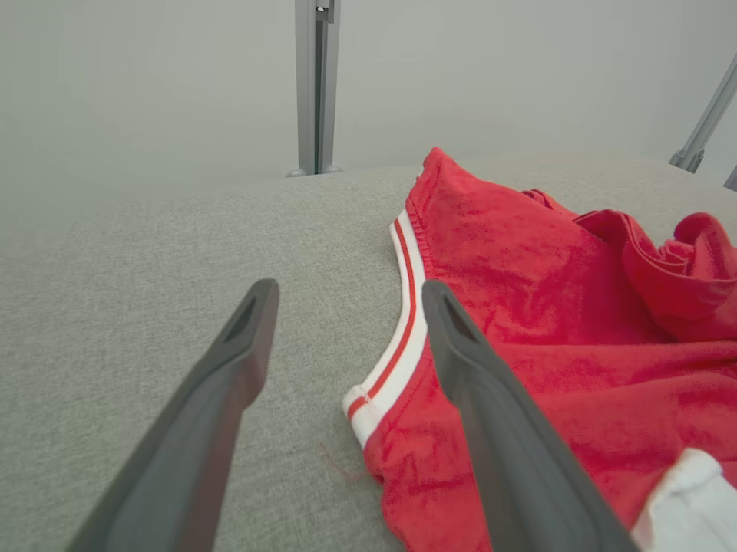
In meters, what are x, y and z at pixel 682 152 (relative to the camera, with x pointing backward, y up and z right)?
(-1.014, 0.342, 0.867)

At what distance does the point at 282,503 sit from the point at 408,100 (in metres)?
0.647

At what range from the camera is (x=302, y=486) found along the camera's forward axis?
140 millimetres

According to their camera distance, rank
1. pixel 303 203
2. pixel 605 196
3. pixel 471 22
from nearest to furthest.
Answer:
pixel 303 203, pixel 605 196, pixel 471 22

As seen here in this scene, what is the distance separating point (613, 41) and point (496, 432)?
94.6 centimetres

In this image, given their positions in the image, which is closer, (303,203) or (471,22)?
(303,203)

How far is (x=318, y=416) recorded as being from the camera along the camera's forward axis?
0.160 m

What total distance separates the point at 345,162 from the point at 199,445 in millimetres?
652

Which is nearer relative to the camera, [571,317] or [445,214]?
[571,317]

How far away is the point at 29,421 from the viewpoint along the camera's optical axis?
0.481ft

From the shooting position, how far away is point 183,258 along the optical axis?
236mm

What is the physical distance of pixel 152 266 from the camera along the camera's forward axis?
0.228 meters

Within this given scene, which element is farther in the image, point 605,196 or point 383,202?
point 605,196

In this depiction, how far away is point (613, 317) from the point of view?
20.4 cm

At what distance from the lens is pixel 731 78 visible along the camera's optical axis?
0.863 metres

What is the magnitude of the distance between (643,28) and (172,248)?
3.187 ft

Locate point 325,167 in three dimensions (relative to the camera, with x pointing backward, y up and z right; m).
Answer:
(-0.662, 0.192, -0.077)

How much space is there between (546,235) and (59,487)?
0.248 metres

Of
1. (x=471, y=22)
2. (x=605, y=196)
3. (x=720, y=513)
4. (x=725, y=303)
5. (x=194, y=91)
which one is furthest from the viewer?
(x=471, y=22)

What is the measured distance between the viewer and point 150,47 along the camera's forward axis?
1.516 ft

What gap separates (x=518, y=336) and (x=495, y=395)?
0.453 feet

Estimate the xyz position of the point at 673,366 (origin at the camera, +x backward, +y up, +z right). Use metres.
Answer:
(-0.185, -0.045, 0.151)

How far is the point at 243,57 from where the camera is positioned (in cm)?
51.2
